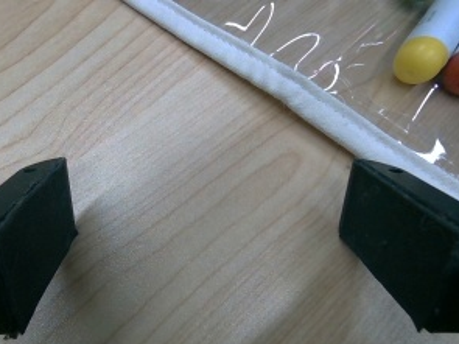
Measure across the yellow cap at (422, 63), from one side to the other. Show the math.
Actual size: about 1.5 cm
Opposite edges: (403, 44), (434, 75)
Size in the image = sqrt((434 - 403)^2 + (75 - 44)^2) = 44 px
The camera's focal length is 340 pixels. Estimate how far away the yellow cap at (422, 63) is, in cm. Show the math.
Depth = focal length * actual size / size in the image = 340 * 1.5 / 44 = 11.6 cm
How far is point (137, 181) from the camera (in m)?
0.108
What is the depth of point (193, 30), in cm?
12.7
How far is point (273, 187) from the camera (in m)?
0.107
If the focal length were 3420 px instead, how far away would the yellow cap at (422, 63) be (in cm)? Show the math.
Depth = focal length * actual size / size in the image = 3420 * 1.5 / 44 = 116.6 cm
